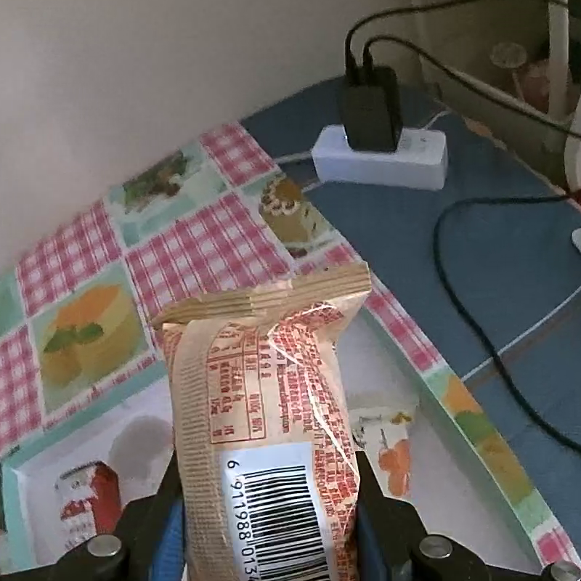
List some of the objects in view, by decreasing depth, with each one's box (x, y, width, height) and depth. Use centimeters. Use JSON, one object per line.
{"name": "white power strip", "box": [311, 125, 136, 65], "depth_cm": 32.1}
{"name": "black power adapter", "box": [339, 65, 63, 88], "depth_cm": 30.2}
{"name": "red snack packet", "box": [54, 462, 68, 90], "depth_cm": 26.3}

